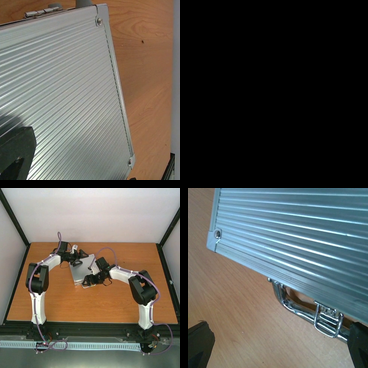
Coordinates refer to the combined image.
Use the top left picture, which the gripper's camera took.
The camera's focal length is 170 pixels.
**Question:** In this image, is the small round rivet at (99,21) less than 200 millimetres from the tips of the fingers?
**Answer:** Yes.

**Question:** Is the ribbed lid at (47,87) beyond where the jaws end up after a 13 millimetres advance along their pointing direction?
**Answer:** Yes.

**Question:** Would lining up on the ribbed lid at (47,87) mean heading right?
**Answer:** No.

